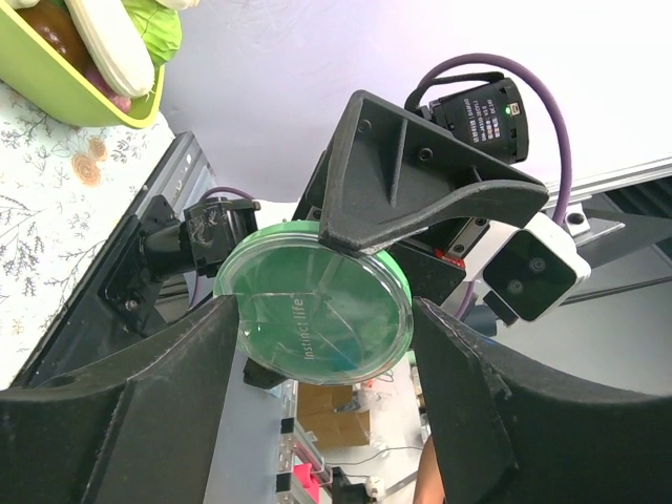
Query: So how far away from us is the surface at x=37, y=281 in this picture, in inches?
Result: 13.9 in.
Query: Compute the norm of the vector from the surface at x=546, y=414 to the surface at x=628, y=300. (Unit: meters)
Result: 3.378 m.
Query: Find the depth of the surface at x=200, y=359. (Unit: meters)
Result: 0.106 m.
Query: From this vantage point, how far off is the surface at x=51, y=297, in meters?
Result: 0.363 m.
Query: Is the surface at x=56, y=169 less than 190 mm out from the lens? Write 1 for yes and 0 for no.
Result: 0
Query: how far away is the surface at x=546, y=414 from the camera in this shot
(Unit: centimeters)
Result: 5.8 cm.
